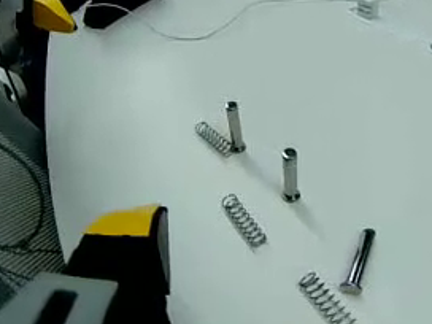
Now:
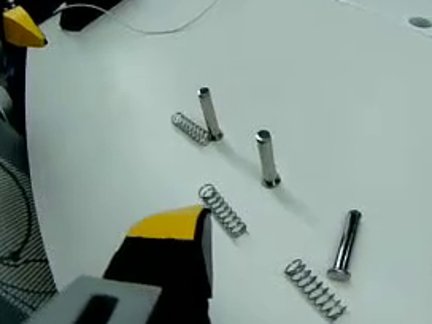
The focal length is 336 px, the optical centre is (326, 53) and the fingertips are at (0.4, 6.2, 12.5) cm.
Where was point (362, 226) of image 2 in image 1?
[375, 243]
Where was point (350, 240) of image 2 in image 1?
[363, 256]
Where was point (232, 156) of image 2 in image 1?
[254, 168]
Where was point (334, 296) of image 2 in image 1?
[344, 308]
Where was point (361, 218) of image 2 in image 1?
[375, 236]
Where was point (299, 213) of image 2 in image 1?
[316, 228]
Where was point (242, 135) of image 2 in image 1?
[264, 150]
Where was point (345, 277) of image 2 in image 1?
[357, 290]
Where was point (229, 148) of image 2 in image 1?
[251, 160]
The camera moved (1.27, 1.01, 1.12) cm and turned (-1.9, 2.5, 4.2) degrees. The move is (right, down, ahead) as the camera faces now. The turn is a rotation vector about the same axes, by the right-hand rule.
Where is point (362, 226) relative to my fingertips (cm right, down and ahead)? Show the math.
Same point in image 1: (375, 243)
Lens distortion: too large to triangulate
Estimated depth ≈ 23.7 cm
Right of the camera ≈ 2.8 cm
Down from the camera ≈ 13.5 cm
Offset = (right, down, depth) - fingertips = (2.8, 13.5, 23.7) - (0.4, 6.2, 12.5) = (2.4, 7.3, 11.2) cm
Would the fingertips close on that exact spot? no
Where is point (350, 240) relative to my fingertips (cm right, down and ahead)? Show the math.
Same point in image 1: (363, 256)
Lens distortion: too large to triangulate
Estimated depth ≈ 21.7 cm
Right of the camera ≈ 1.7 cm
Down from the camera ≈ 13.6 cm
Offset = (right, down, depth) - fingertips = (1.7, 13.6, 21.7) - (0.4, 6.2, 12.5) = (1.3, 7.4, 9.2) cm
Would the fingertips close on that exact spot? no
